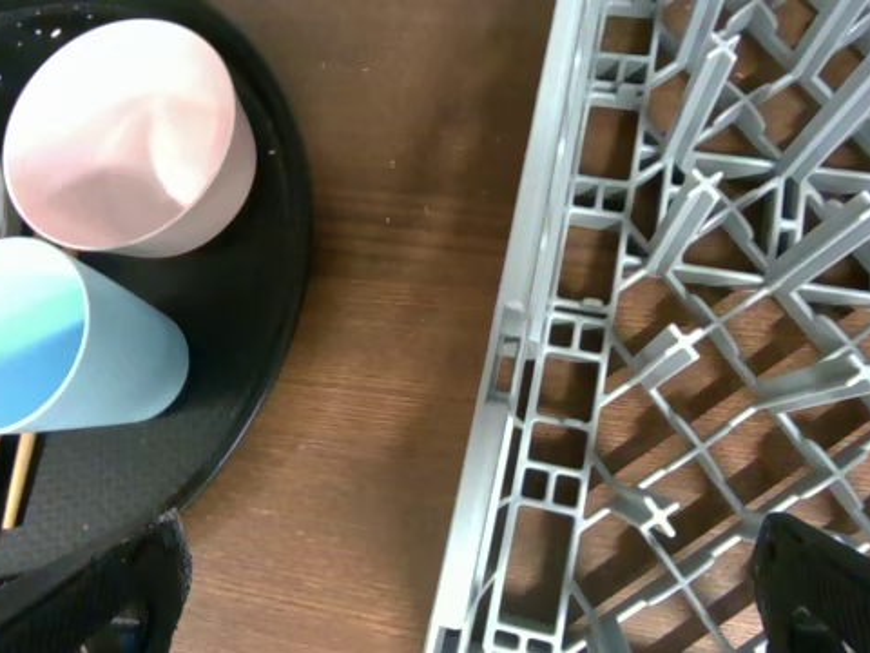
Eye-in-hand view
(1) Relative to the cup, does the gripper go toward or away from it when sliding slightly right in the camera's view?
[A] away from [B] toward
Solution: [A] away from
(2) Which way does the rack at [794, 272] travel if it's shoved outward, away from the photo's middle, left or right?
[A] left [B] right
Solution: [B] right
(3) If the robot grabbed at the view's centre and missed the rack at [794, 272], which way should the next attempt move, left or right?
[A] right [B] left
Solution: [A] right
